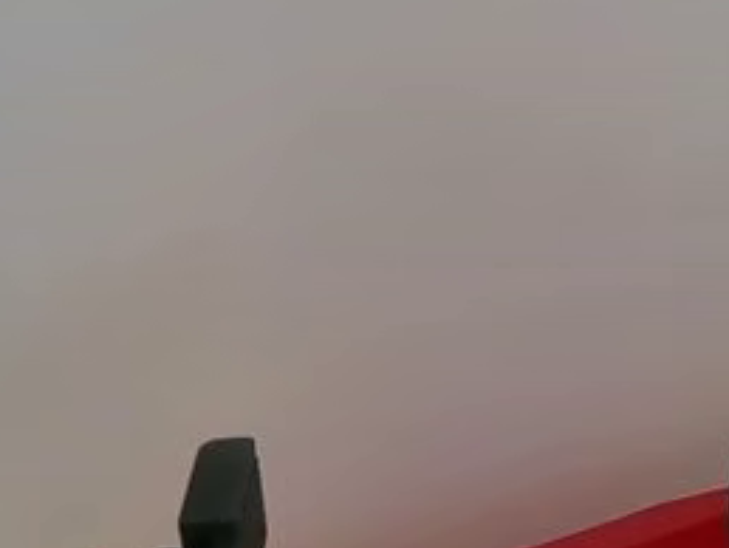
- Tell me if pixel (199, 60) is nearer to the camera than 0.6 m. (Y/N)
- Y
- What's farther from the viewpoint: pixel (9, 323) or pixel (563, 331)? Use a full sentence.
- Seen from the camera, of pixel (9, 323) and pixel (563, 331) the further one is pixel (563, 331).
- How far into the scene is pixel (57, 201), counting from the camera? Use a full sentence.
- Along the camera's viewing axis, pixel (57, 201) is 0.343 m out.
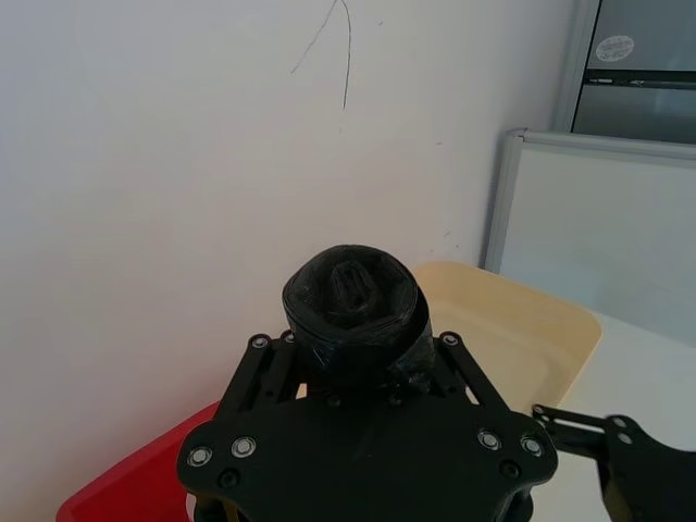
- Tell me if pixel (34, 96) is nearer to the camera than 0.14 m. (Y/N)
- N
- What's farther from the viewpoint: pixel (488, 492) or pixel (395, 45)? Use a full sentence.
- Seen from the camera, of pixel (488, 492) and pixel (395, 45) the further one is pixel (395, 45).
- How far into the scene is pixel (410, 60), counting from the camera? Use a full sentence.
- Along the camera's viewing axis, pixel (410, 60) is 0.543 m out.
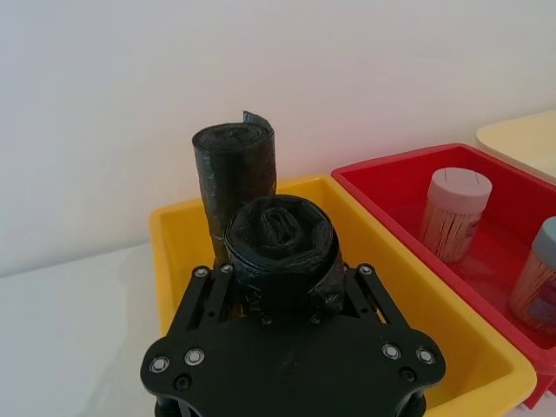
- Tell me if pixel (528, 26) is nearer to the camera than 0.2 m. (Y/N)
- N
- What's farther from the viewpoint: pixel (187, 367) or pixel (321, 13)? Use a full sentence.
- Seen from the camera, of pixel (187, 367) and pixel (321, 13) the further one is pixel (321, 13).
- How far into the scene is pixel (72, 394), counting from the camera? Use a full sentence.
- Along the camera's viewing axis, pixel (72, 394) is 0.245 m out.
